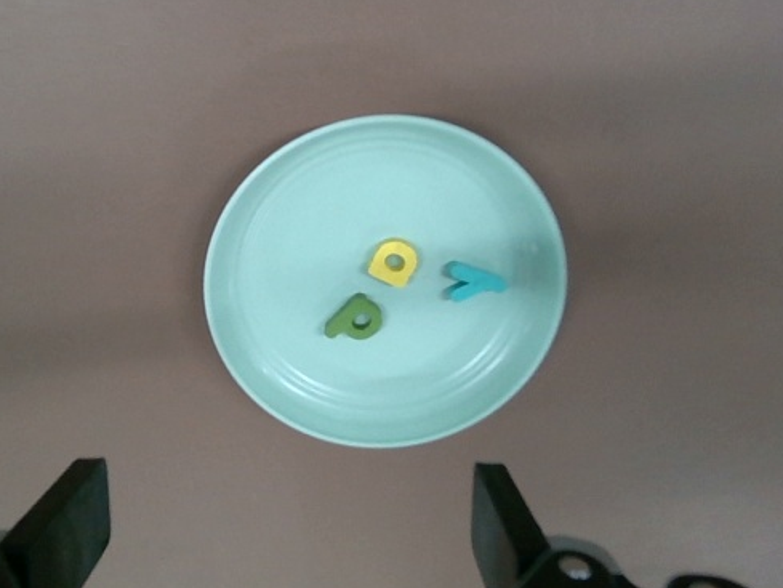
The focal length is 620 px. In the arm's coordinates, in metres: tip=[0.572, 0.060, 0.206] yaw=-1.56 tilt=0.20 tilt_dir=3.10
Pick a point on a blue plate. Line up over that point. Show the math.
Blue plate: pixel (359, 183)
Going straight down, the gripper lands at: (317, 245)
Error right in the image ≈ 0.024 m
Error up in the image ≈ 0.036 m
Image right, in the arm's axes = (cos(yaw), sin(yaw)) = (cos(-1.56), sin(-1.56)) = (0.011, -1.000)
Image up, in the arm's axes = (-sin(yaw), cos(yaw)) = (1.000, 0.011)
Move = error right × image right + error up × image up = 0.024 × (0.011, -1.000) + 0.036 × (1.000, 0.011) = (0.036, -0.024) m
New position = tip + move = (0.572, 0.060) + (0.036, -0.024) = (0.608, 0.036) m
Distance to move = √(0.036² + (-0.024)²) = 0.043 m
Lined up already (within 0.02 m)? 0.043 ≥ 0.02, so no
